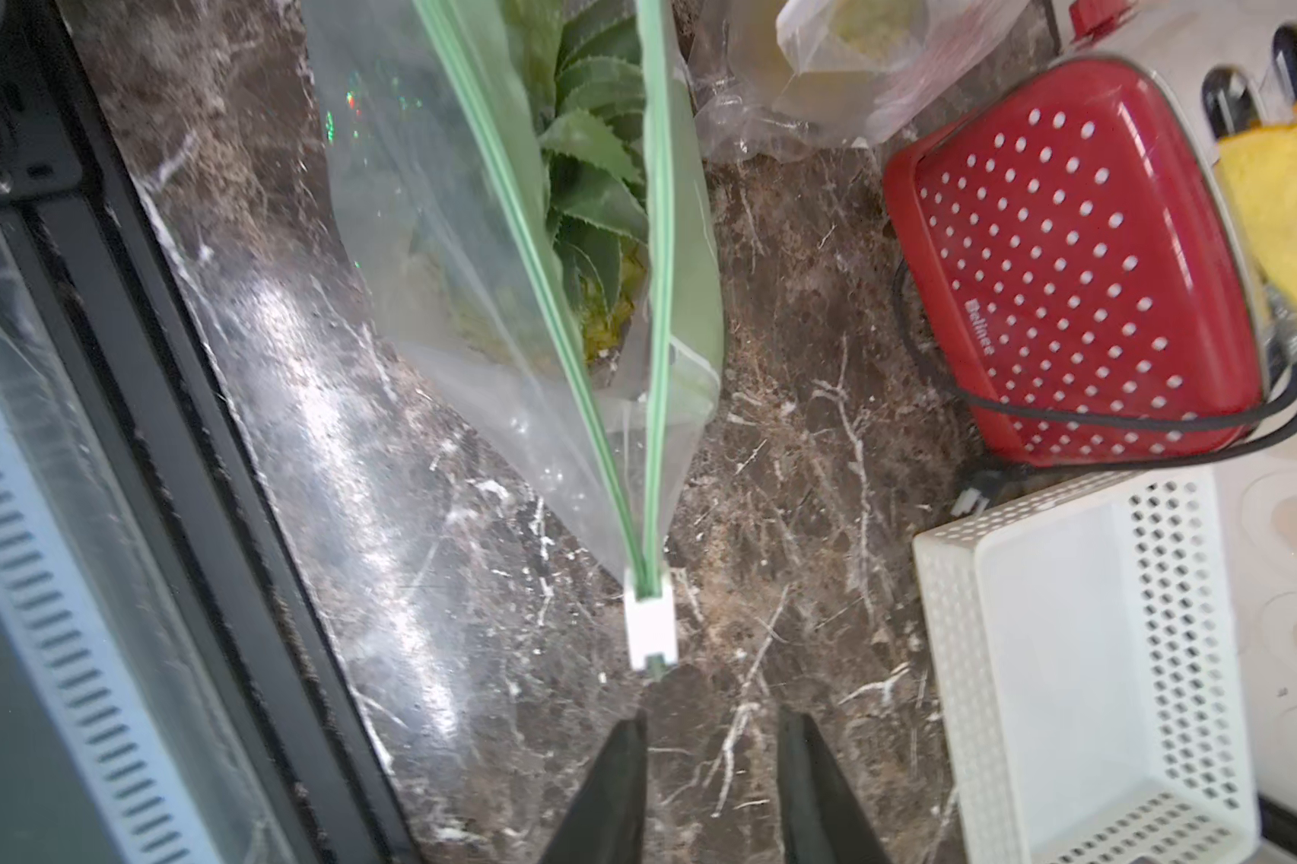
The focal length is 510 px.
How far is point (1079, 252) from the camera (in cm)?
30.7
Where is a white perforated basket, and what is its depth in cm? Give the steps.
Position in the image: (1077, 610)
Edges: (944, 719), (1238, 677)
Apparent span = sqrt((1238 - 944)**2 + (719 - 677)**2) = 297 px
Real span ~ 26.5 cm
Distance from the camera = focal length * real span / apparent span = 510 * 26.5 / 297 = 45.5 cm
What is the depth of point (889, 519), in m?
0.44
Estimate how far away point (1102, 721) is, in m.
0.51
